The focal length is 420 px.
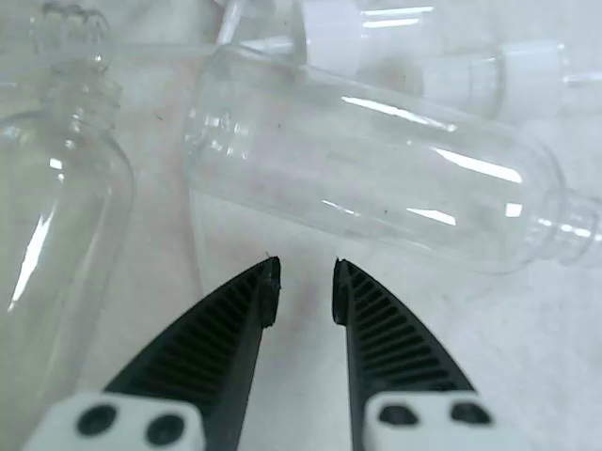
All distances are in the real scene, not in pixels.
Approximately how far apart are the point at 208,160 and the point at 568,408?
179mm

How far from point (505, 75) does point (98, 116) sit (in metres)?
0.163

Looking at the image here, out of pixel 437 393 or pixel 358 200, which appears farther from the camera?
pixel 358 200

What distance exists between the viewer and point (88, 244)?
0.165 metres

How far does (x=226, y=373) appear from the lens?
0.291ft

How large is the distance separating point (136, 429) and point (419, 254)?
137 mm

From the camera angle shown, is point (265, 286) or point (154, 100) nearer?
point (265, 286)

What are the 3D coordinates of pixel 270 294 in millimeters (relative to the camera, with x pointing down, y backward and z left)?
(21, -130, 12)

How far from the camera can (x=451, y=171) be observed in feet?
0.580

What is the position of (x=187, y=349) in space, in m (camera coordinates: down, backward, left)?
(0.027, -0.093, 0.027)

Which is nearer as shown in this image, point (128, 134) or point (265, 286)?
point (265, 286)

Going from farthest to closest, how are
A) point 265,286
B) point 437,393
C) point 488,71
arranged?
1. point 488,71
2. point 265,286
3. point 437,393

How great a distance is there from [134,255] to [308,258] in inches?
2.76

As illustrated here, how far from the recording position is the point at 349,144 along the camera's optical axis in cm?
17.6

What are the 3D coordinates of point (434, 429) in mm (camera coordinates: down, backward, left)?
(33, -70, -20)

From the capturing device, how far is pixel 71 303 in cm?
16.3

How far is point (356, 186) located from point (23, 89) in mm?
139

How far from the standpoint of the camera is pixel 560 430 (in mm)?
172

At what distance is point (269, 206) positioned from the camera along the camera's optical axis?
0.178m

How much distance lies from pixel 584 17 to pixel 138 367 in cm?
22.2

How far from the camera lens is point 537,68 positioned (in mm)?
168

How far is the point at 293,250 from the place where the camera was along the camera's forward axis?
0.178m

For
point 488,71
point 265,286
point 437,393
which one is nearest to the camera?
point 437,393
